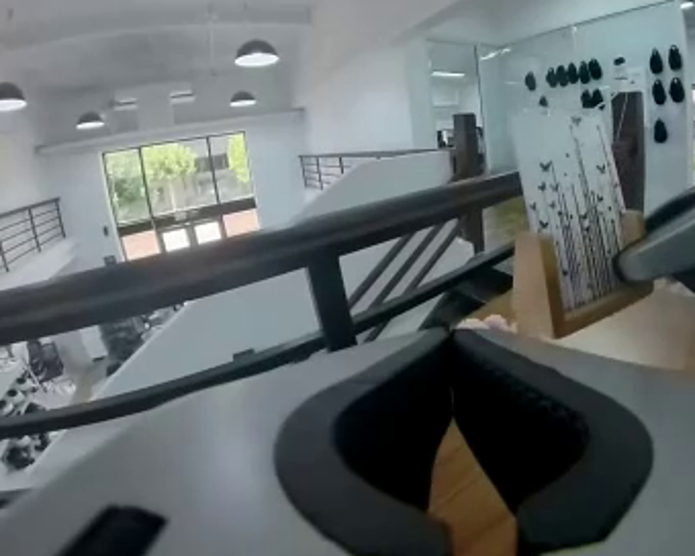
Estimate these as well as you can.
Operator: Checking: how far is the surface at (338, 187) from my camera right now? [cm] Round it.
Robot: roughly 211 cm
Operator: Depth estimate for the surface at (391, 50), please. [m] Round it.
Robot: roughly 2.88 m
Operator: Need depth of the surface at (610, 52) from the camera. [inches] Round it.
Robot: roughly 73 in
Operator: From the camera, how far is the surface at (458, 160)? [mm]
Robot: roughly 2290 mm
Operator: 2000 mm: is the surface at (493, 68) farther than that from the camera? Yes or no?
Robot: yes
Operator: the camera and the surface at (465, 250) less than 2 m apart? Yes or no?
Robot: no
